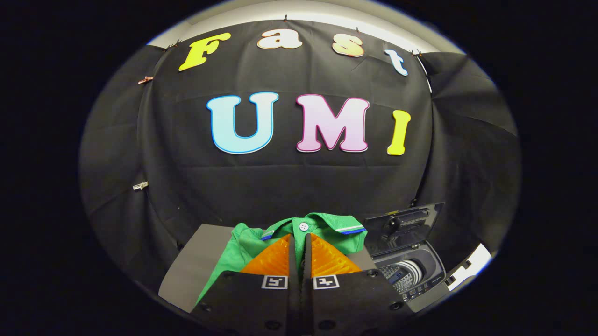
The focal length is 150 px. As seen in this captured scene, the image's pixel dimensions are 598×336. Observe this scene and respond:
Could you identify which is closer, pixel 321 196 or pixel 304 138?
pixel 304 138

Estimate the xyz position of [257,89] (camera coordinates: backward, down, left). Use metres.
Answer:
(-0.560, -0.431, 0.198)

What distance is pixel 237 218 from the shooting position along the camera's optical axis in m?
0.76

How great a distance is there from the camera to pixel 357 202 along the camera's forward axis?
0.82 meters

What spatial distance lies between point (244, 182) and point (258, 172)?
8.9cm

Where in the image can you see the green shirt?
(243, 245)

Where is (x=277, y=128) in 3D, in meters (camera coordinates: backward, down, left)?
(-0.640, -0.232, 0.108)

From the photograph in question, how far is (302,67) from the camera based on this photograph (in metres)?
0.55

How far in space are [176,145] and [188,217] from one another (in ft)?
1.64

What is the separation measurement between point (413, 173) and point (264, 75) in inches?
42.02

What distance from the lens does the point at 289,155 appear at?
69.0 cm

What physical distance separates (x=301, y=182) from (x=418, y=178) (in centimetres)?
80.8

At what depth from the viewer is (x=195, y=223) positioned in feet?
2.44

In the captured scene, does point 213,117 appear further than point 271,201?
No

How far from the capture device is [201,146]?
1.980ft

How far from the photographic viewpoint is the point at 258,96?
1.871 ft

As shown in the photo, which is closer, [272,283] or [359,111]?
[272,283]

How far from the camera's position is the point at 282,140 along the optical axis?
2.173 ft
